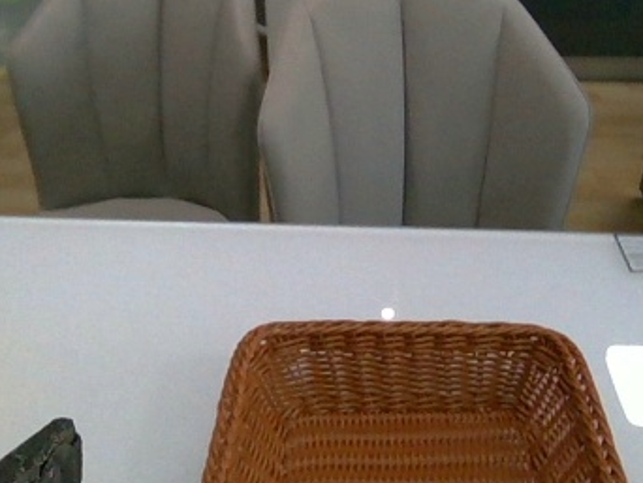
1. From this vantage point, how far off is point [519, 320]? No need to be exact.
It's about 68 centimeters away.
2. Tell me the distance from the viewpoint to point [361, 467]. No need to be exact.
Approximately 51 centimeters.
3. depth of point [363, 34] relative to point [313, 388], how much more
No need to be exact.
Around 47 centimeters, I think.
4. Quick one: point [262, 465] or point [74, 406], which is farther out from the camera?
Point [74, 406], it's more distant.
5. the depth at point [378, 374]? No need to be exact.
I'd estimate 55 centimeters.
